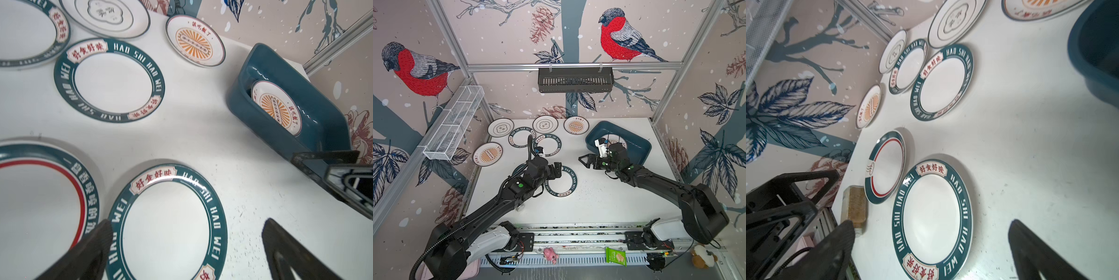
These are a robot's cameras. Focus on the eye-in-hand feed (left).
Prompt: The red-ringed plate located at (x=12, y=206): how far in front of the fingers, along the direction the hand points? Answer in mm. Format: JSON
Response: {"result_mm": 72}

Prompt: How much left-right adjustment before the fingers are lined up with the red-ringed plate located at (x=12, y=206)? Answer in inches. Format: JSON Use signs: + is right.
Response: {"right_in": -8.0}

